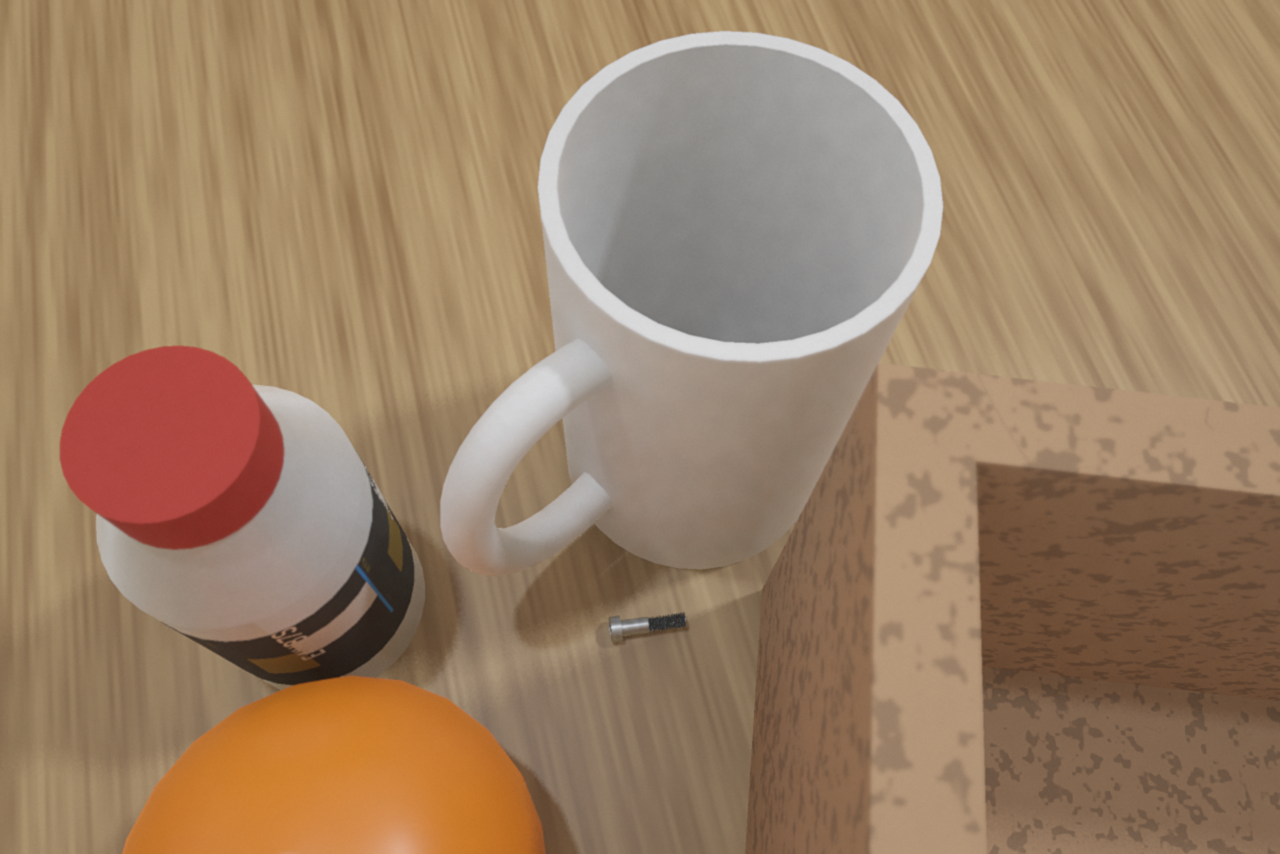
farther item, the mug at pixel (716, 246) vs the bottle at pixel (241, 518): the mug
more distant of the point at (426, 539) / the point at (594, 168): the point at (426, 539)
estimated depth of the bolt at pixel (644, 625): 9.5 in
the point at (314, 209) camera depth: 11.6 in
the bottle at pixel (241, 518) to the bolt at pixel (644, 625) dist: 4.3 in
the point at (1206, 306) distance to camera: 11.3 in
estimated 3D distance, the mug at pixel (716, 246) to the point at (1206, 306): 6.1 in
